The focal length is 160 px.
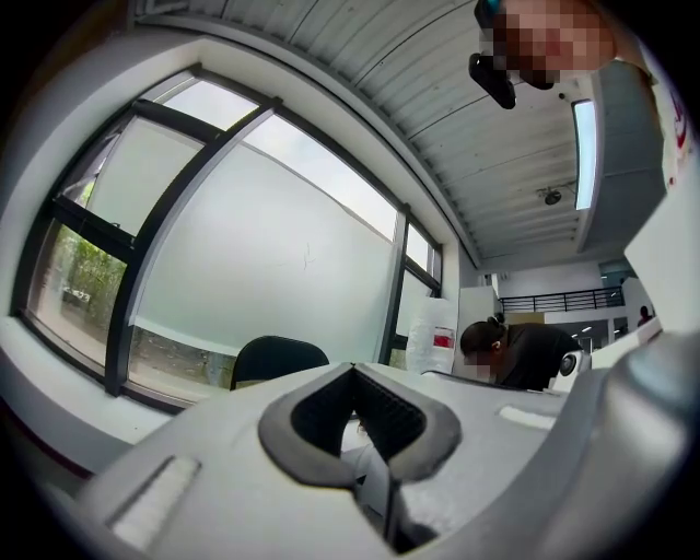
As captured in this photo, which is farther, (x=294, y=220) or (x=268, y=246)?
(x=294, y=220)

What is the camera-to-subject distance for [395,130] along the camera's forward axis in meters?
1.13

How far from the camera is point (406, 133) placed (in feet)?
3.99

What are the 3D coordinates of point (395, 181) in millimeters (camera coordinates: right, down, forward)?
(446, -1024, 1494)

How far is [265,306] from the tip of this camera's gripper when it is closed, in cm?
88.3

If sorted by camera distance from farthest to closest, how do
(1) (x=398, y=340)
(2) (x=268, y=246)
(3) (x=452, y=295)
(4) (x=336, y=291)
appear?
1. (3) (x=452, y=295)
2. (1) (x=398, y=340)
3. (4) (x=336, y=291)
4. (2) (x=268, y=246)

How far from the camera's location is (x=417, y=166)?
135.9 centimetres

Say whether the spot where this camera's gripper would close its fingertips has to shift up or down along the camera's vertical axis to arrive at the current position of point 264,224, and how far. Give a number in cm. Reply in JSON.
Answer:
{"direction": "up", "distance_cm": 38.9}

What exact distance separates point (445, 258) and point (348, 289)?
5.442 feet

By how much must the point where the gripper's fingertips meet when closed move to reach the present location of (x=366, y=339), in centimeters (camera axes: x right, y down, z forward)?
(11.6, 40.9, 115.7)

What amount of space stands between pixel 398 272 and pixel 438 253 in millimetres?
1155

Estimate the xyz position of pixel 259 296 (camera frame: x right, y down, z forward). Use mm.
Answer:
(-501, 84, 833)

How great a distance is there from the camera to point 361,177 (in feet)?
4.70

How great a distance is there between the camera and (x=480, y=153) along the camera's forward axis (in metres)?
1.12

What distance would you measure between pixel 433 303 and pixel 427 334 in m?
0.16

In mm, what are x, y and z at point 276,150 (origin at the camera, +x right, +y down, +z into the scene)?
(-540, -944, 939)

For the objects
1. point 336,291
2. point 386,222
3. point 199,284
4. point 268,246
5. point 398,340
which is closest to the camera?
point 199,284

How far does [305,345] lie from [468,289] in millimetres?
1896

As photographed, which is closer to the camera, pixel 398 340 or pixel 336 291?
pixel 336 291

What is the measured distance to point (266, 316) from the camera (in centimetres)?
84.1

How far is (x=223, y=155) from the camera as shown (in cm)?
70.5

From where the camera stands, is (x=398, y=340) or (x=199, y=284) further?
(x=398, y=340)

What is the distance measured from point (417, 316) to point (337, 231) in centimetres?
81.2

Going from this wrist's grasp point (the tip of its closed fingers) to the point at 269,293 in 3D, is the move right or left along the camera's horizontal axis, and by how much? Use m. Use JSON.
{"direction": "left", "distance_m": 0.466}

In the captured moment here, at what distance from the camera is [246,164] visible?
2.671ft

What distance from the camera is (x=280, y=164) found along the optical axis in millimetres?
956

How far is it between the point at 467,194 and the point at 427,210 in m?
0.58
